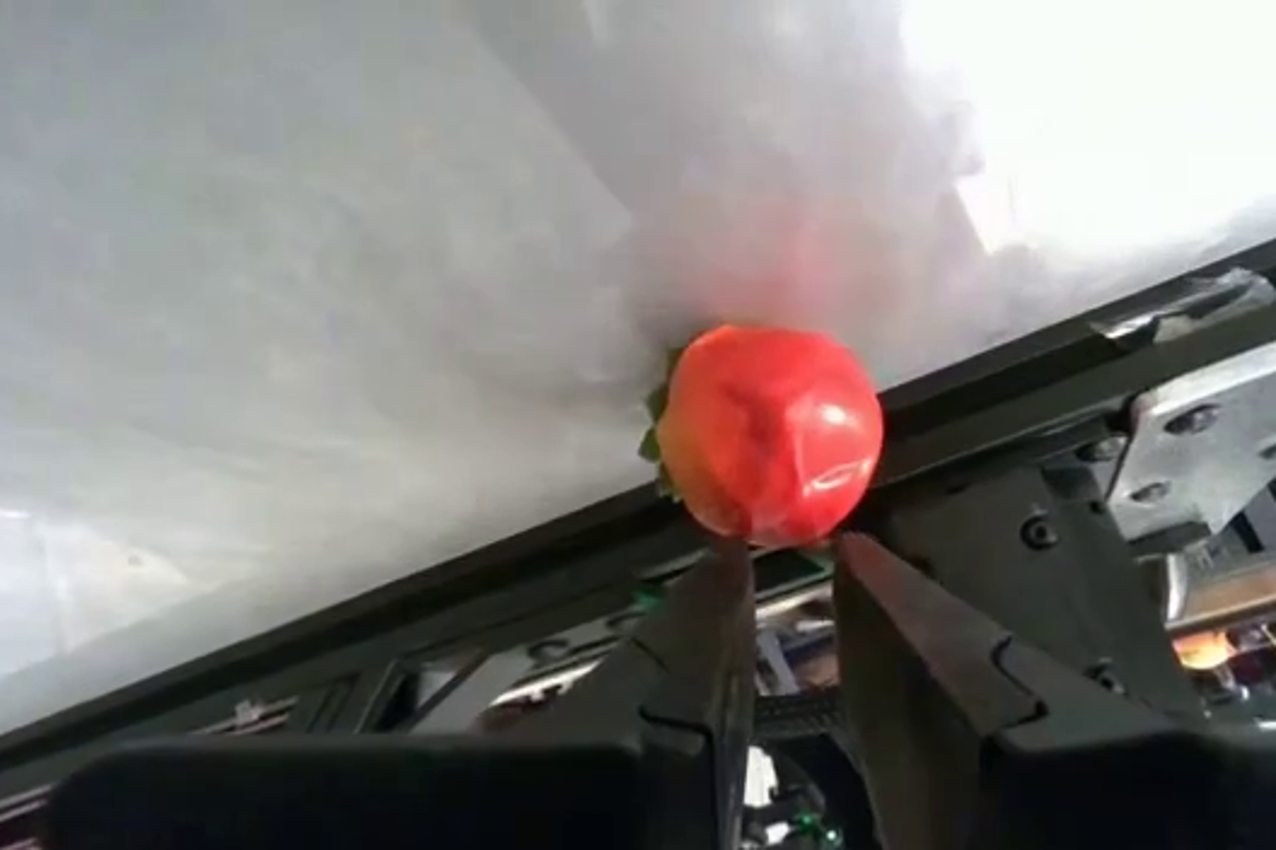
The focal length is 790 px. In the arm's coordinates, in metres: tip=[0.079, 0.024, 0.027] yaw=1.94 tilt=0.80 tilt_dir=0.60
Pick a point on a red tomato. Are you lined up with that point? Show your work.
Red tomato: at (767, 435)
Spot straight below the gripper: (733, 348)
Offset right in the image ≈ 0.000 m
Offset up in the image ≈ 0.013 m (measured parallel to the ground, though from here the point appears below the landing spot)
Image right, in the arm's axes = (cos(yaw), sin(yaw)) = (cos(1.94), sin(1.94)) = (-0.361, 0.933)
Image up, in the arm's axes = (-sin(yaw), cos(yaw)) = (-0.933, -0.361)
Move = offset right · image right + offset up · image up = 0.000 · (-0.361, 0.933) + 0.013 · (-0.933, -0.361) = (-0.012, -0.005) m
New position = tip + move = (0.079, 0.024) + (-0.012, -0.005) = (0.067, 0.019) m
Length of the move = √((-0.012)² + (-0.005)²) = 0.013 m
Lined up (within 0.02 m)? 0.013 < 0.02, so yes
